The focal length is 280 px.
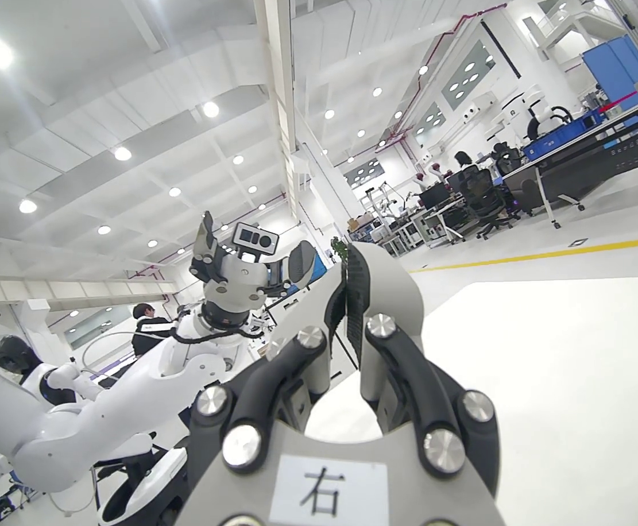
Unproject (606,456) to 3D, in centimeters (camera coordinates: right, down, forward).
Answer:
(21.3, 14.5, 17.3)

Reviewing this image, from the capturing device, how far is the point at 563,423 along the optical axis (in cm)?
21.9

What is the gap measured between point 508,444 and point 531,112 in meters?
4.262

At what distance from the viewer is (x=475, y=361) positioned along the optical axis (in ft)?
1.247

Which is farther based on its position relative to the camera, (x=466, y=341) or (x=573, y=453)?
(x=466, y=341)

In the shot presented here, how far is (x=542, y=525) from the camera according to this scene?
6.43 inches

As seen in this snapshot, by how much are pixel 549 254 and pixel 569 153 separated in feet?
3.438

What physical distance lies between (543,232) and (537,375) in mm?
3290

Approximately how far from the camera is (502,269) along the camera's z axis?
8.285 ft

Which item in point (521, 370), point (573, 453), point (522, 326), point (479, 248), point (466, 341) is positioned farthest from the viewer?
point (479, 248)

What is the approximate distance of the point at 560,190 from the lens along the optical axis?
2.585 metres

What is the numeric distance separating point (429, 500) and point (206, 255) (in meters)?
0.299

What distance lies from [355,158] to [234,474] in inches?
274.59

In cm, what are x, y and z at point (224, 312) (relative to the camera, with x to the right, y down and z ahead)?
(-11.6, 6.1, 35.2)

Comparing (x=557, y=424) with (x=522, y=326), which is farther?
(x=522, y=326)

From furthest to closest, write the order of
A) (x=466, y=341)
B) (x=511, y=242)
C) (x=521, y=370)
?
(x=511, y=242) → (x=466, y=341) → (x=521, y=370)

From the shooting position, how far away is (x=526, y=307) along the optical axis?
41.5 cm

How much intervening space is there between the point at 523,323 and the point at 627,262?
183.0cm

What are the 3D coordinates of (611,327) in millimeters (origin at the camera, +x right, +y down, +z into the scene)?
(330, 72, 272)

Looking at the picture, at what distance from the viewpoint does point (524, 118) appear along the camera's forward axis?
10.758 feet

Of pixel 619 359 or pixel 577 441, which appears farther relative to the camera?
pixel 619 359

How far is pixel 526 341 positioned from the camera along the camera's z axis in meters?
0.346

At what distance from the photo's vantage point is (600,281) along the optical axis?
13.83 inches
